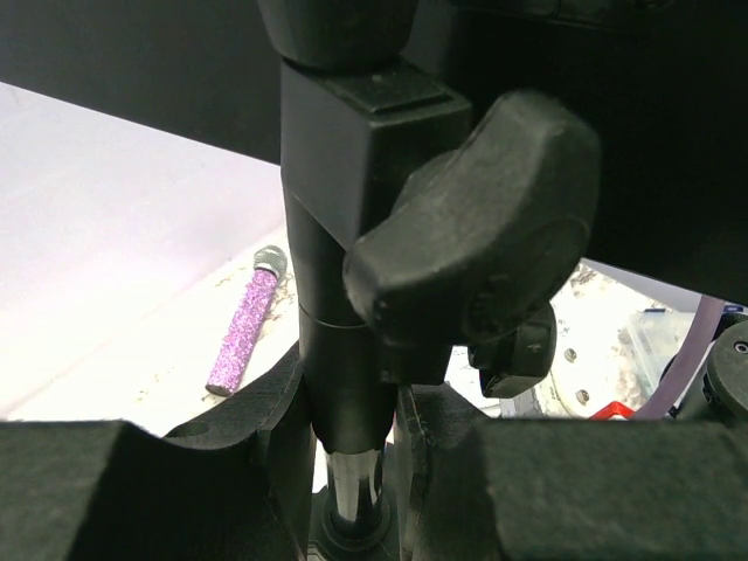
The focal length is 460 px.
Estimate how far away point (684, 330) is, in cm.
60.0
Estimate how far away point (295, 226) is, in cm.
7.9
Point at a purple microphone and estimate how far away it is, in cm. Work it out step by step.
Position in the image: (271, 262)
Opposite edges: (234, 316), (261, 326)
Span in the image = √((261 - 234)² + (326 - 316)²) = 29 px
Real span ≈ 3.8 cm
Depth = focal length · real span / span in the image = 460 · 3.8 / 29 = 60.3 cm
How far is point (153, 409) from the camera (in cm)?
55.4
